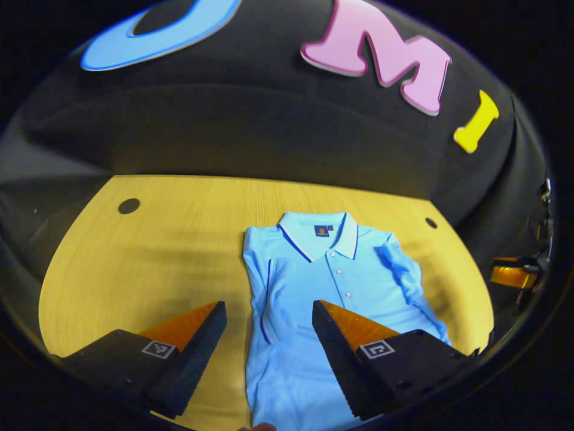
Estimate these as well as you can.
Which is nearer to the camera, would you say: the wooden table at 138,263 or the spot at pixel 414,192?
The nearer one is the wooden table at 138,263.
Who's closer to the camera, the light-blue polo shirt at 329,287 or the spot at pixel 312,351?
The spot at pixel 312,351 is the nearer one.
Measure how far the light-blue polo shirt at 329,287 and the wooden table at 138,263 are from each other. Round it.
Around 31 cm, point to point.
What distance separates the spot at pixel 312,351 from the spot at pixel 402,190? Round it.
Looks like 55 cm.
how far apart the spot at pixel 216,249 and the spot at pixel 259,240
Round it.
Best guess: 7 cm.
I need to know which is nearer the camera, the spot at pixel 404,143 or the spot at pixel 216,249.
The spot at pixel 216,249 is the nearer one.
